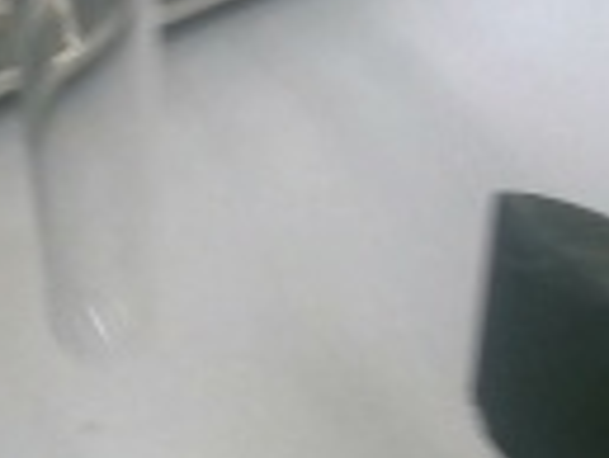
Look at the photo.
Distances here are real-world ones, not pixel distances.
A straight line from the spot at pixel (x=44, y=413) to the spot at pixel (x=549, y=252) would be 16 cm long.
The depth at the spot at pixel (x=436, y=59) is 30 cm.
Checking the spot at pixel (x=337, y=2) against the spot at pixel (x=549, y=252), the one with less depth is the spot at pixel (x=549, y=252).
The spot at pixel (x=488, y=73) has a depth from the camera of 30 cm.
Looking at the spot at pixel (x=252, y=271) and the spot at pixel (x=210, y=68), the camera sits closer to the spot at pixel (x=252, y=271).
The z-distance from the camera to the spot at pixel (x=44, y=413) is 23 cm.
